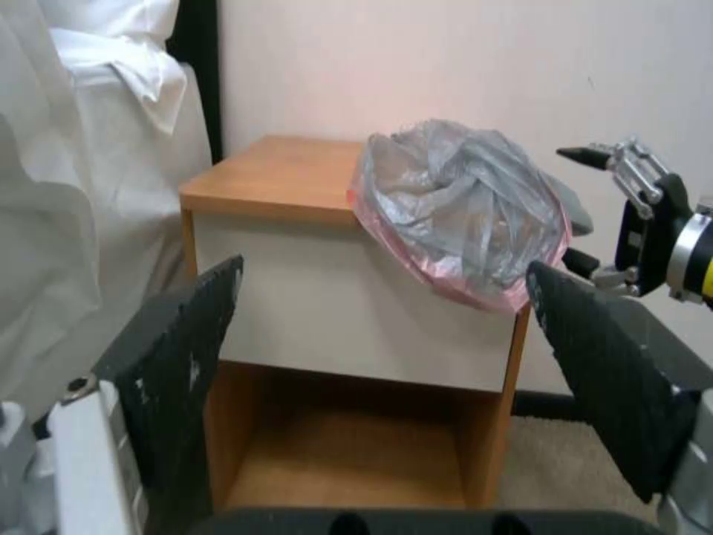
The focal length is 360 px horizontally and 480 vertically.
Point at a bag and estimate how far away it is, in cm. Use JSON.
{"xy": [444, 192], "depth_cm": 35.7}
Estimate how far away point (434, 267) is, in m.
0.316
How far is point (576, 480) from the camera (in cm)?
68.9
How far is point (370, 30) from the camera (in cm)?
61.8
